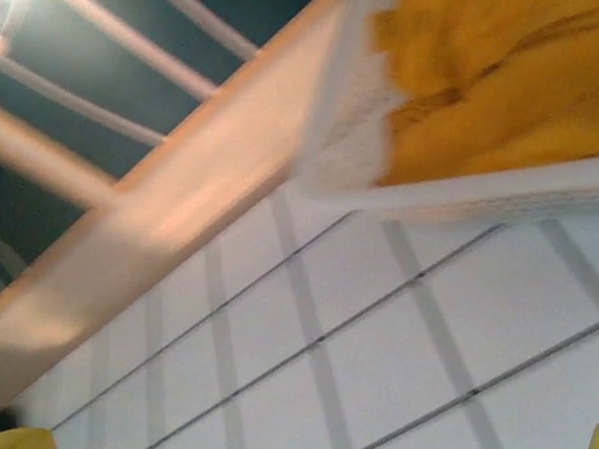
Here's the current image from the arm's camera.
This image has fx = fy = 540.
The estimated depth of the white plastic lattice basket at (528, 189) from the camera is 25.9 centimetres.
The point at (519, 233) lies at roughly 36.8 centimetres from the camera.
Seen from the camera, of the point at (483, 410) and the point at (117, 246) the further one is the point at (117, 246).
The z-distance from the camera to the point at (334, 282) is 45.8 centimetres.
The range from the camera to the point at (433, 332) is 37.3 centimetres.
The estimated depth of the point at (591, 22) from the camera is 30.3 centimetres.
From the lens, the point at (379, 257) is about 43.9 centimetres away.
